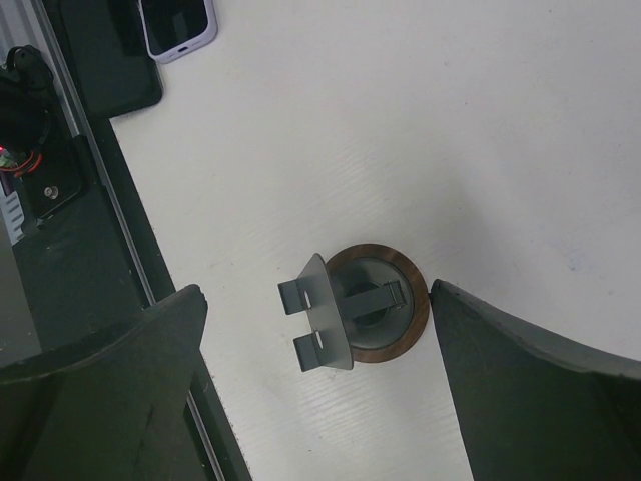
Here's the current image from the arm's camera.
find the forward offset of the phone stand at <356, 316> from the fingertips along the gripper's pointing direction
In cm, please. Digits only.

6.0

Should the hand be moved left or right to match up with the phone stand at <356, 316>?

right

